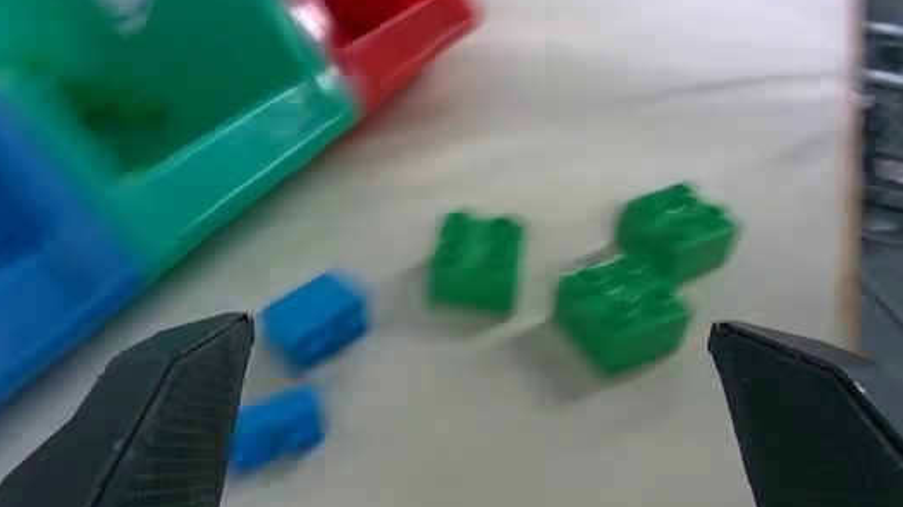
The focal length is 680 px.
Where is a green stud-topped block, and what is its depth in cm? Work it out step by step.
Location: (475, 260)
Edge pixels: (432, 257), (517, 267)
Span in pixels = √((517 − 432)² + (267 − 257)²) = 86 px
Real span ≈ 3.0 cm
Distance from the camera = focal length × real span / span in pixels = 680 × 3.0 / 86 = 23.7 cm
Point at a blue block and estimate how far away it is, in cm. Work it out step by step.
Location: (315, 320)
Edge pixels: (274, 346), (361, 294)
Span in pixels = √((361 − 274)² + (346 − 294)²) = 101 px
Real span ≈ 3.3 cm
Distance from the camera = focal length × real span / span in pixels = 680 × 3.3 / 101 = 22.2 cm
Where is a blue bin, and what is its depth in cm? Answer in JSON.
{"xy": [6, 270], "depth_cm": 18.4}
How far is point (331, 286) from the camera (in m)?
0.228
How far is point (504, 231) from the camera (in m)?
0.245
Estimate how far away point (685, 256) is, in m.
0.245
